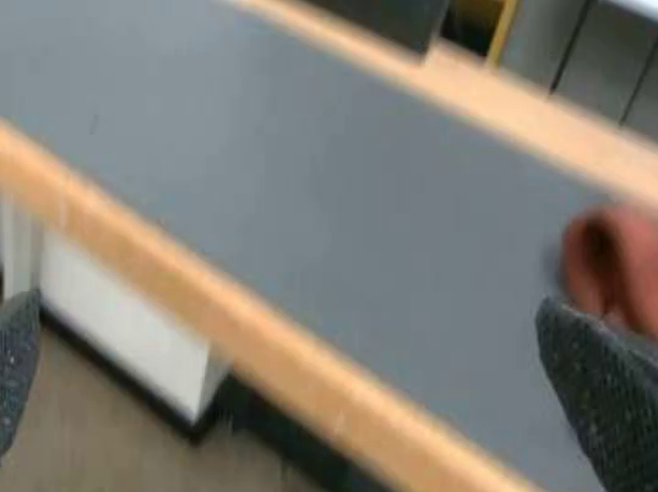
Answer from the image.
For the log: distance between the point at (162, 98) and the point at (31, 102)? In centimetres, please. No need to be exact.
It comes to 9 cm.
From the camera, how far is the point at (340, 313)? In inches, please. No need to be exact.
That's 11 in.
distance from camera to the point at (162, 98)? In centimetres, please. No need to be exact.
Depth: 38 cm.
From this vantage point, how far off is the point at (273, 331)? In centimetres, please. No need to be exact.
Its depth is about 25 cm.
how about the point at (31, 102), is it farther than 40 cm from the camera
Nope.
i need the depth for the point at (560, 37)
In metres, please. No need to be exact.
Maybe 2.66 m.
